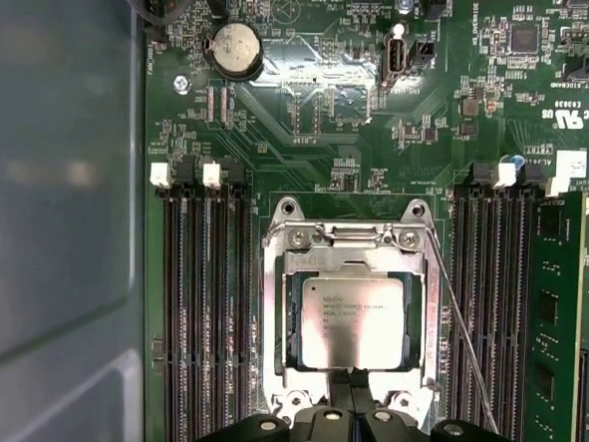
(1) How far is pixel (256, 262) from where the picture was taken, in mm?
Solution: 170 millimeters
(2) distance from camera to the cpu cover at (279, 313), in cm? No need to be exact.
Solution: 17 centimeters
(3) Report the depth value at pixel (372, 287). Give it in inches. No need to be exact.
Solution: 6 inches
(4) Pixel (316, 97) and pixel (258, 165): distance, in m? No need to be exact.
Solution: 0.04 meters
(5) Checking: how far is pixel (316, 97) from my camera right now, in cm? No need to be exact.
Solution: 17 centimeters
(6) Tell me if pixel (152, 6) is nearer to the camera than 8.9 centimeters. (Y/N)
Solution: N
